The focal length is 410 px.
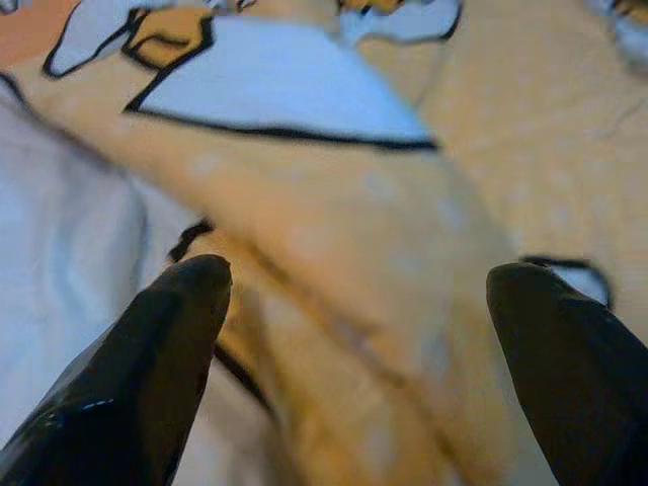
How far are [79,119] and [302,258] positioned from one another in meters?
0.147

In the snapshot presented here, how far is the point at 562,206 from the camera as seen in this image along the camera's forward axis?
9.64 inches

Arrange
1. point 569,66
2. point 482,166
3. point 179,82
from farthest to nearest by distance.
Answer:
point 569,66 → point 482,166 → point 179,82

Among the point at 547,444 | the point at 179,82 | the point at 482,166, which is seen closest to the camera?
the point at 547,444

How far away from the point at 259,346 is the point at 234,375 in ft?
0.053

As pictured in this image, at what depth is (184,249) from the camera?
159mm

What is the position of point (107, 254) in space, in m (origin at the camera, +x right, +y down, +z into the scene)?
(-0.103, 0.006, 0.188)

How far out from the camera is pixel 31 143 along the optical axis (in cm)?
21.8

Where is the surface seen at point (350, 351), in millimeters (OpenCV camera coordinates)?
(6, 33, 125)

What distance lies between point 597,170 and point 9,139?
1.151ft

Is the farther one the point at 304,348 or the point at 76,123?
the point at 76,123

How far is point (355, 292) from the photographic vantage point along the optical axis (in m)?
0.120

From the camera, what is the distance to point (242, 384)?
138mm

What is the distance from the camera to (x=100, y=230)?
195mm

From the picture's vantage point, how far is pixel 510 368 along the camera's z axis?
9.3 centimetres

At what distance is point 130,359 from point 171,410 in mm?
14

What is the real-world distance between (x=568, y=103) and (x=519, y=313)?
281 millimetres

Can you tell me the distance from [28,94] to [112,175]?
83mm

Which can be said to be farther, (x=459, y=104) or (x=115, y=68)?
(x=459, y=104)

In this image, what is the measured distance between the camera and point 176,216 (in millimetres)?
183

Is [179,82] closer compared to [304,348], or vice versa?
[304,348]

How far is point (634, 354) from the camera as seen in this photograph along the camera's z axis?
65mm

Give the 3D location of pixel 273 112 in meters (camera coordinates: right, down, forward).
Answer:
(-0.022, -0.051, 0.162)
